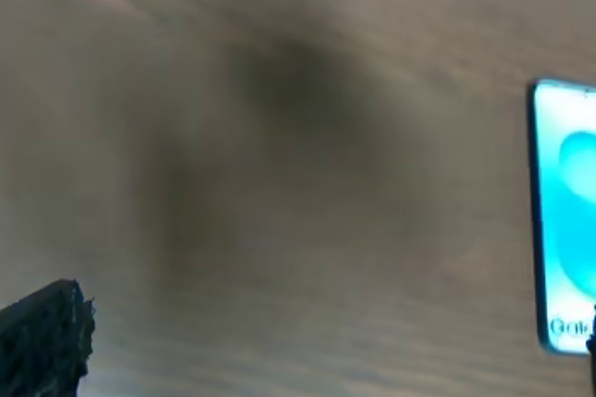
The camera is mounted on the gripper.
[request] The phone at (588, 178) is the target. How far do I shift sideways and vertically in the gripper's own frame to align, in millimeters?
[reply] right by 146, down by 105
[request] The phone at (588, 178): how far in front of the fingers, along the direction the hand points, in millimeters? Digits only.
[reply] 212
